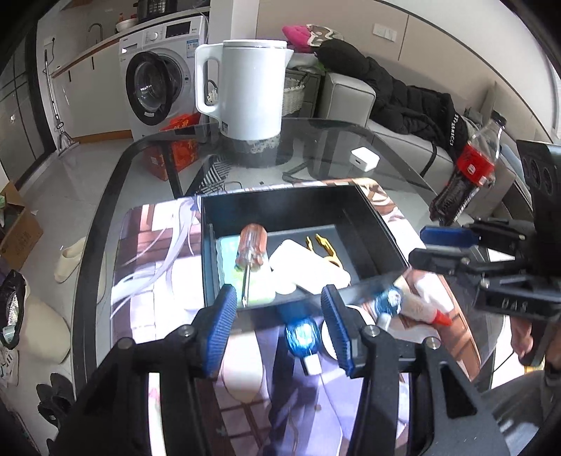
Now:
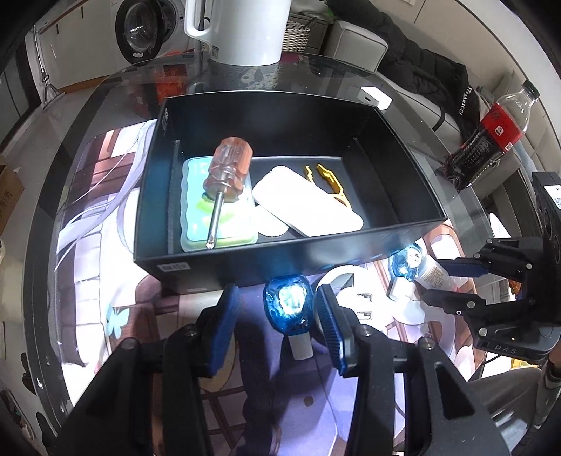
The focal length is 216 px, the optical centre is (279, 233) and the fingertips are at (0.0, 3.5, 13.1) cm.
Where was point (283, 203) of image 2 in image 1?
[292, 269]
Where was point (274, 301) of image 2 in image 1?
[292, 336]
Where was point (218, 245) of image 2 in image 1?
[250, 303]
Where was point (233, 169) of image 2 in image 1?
[255, 250]
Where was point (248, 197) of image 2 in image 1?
[266, 265]
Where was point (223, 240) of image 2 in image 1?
[252, 299]
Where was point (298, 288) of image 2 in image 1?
[308, 326]
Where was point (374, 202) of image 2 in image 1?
[359, 259]
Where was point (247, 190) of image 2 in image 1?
[265, 261]
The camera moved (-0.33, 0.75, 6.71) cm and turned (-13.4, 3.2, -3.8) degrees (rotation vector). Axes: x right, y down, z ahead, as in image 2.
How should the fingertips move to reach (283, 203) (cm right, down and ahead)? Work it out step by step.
Match in image 1: (292, 269)
Lens distortion: small
With the camera's turn undone = (292, 269) rotated by (13.4, -3.2, 3.8) degrees = (279, 219)
Disparity in y = 219 - 203 = 16 px
Pixels from centre = 219 - 233 = -14 px
Depth = (focal length · move down - pixels from centre · move ahead) / disparity = (216 · 0.75 - (-14) · 6.71) / 16 = (162 - (-93.94)) / 16 = 255.94 / 16 = 16.0 cm
Right of the camera = (x - centre x) · depth / focal length = (283 - 279) · 16.0 / 216 = 0.3 cm
Down from the camera = (y - centre y) · depth / focal length = (203 - 233) · 16.0 / 216 = -2.2 cm
Offset = (right, down, depth) - fingertips = (0.3, -2.2, 16.0) - (0.0, 3.5, 13.1) = (0.3, -5.7, 2.9) cm
Between the fingers? no
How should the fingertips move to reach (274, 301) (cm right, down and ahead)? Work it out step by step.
Match in image 1: (292, 336)
Lens distortion: too large to triangulate
Estimated depth ≈ 12.6 cm
Right of the camera = (x - centre x) · depth / focal length = (274 - 279) · 12.6 / 216 = -0.3 cm
Down from the camera = (y - centre y) · depth / focal length = (301 - 233) · 12.6 / 216 = 4.0 cm
Offset = (right, down, depth) - fingertips = (-0.3, 4.0, 12.6) - (0.0, 3.5, 13.1) = (-0.3, 0.5, -0.5) cm
Between the fingers? yes
